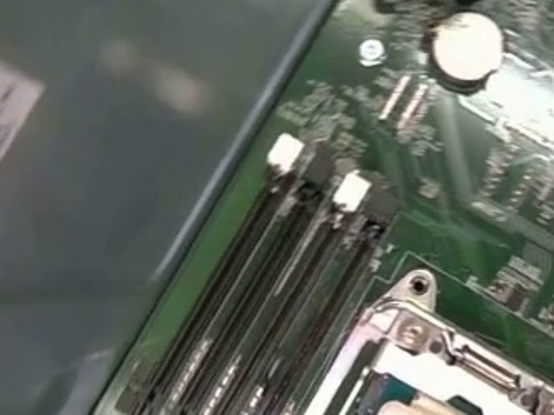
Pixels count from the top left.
What's the depth of the surface at x=166, y=212 in this frame?
A. 172 millimeters
B. 342 millimeters
C. 242 millimeters
D. 122 millimeters
A

Tell me the distance from the viewpoint to the surface at x=549, y=99.
A. 107 millimeters
B. 187 millimeters
B

Depth check: which is nearer the camera, the surface at x=402, y=10 or the surface at x=82, y=109?
A. the surface at x=402, y=10
B. the surface at x=82, y=109
B

Could you estimate how far the surface at x=271, y=59 is from the camera?
A. 38 millimeters
B. 399 millimeters
C. 83 millimeters
D. 182 millimeters
D

Can you tell how far the surface at x=317, y=284 is from the camera?
A. 328 millimeters
B. 188 millimeters
B

How far away does the surface at x=479, y=37 sit from the point where this was shot?
A. 186 millimeters
B. 334 millimeters
A

